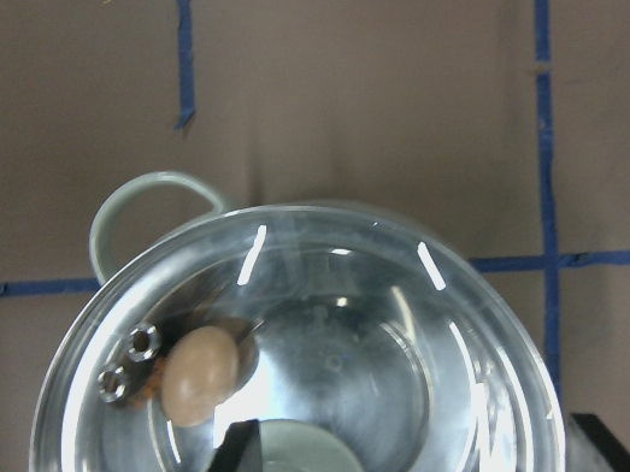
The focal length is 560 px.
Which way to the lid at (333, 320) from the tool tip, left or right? left
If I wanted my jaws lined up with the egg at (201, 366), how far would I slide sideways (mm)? 106 millimetres to the left
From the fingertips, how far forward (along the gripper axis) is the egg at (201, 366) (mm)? 151 millimetres
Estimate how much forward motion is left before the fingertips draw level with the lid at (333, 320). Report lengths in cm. 18.6 centimetres
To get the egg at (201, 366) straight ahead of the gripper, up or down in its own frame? down
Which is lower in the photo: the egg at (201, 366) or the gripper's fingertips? the gripper's fingertips
